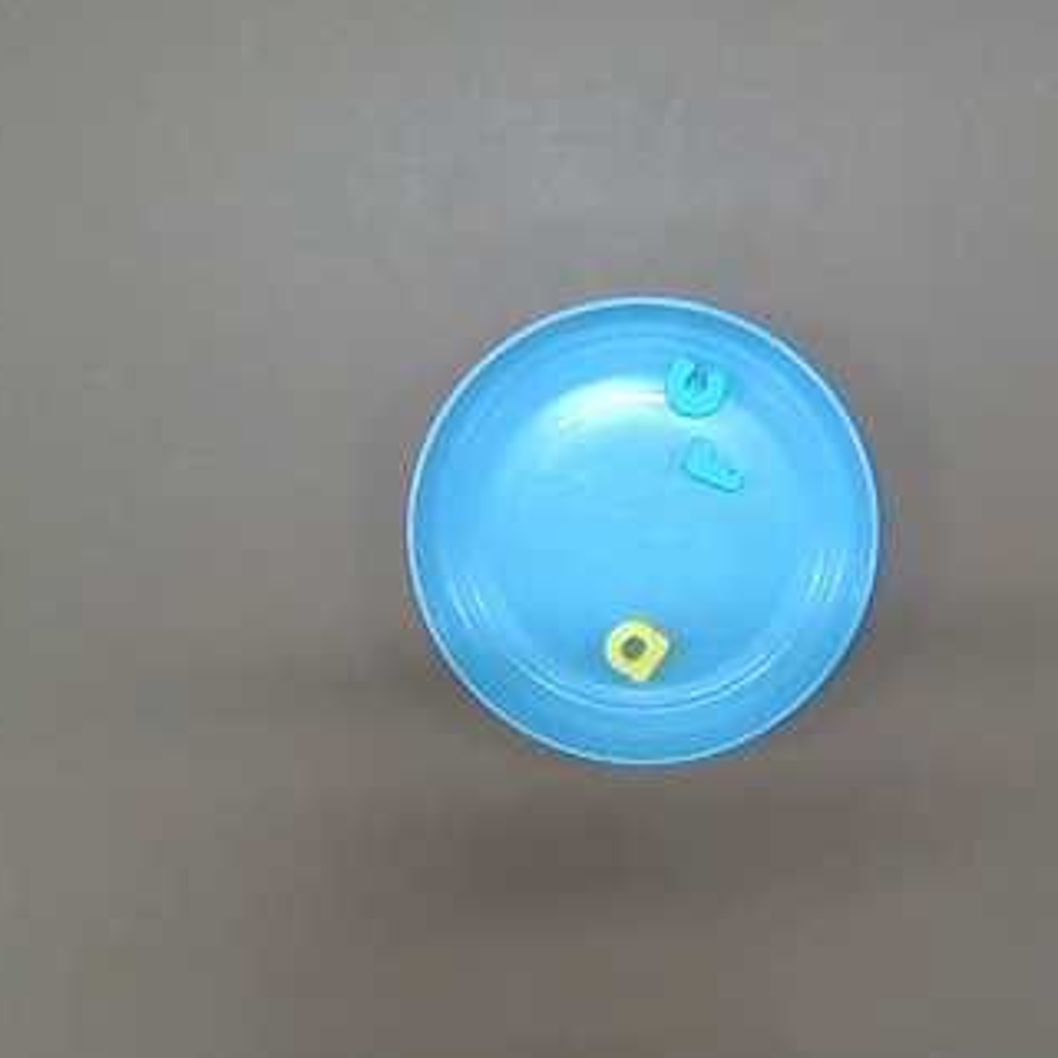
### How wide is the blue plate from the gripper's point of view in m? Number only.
0.198

